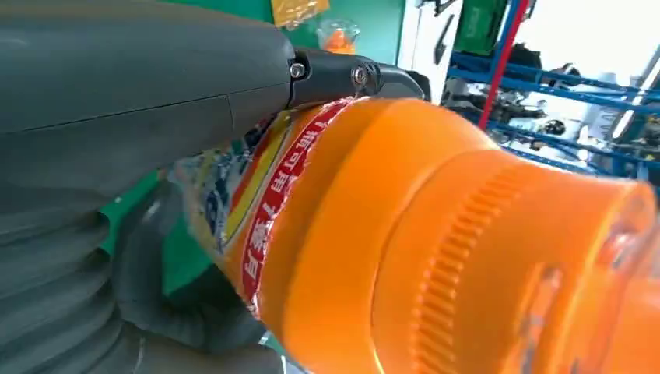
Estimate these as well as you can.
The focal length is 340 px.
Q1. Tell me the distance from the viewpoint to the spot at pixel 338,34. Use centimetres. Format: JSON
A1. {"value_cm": 48.3}

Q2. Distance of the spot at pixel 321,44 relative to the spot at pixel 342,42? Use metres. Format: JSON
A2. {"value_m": 0.030}

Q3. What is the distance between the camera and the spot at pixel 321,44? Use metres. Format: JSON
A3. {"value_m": 0.493}

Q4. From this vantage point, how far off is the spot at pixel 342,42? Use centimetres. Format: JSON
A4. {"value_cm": 48.7}

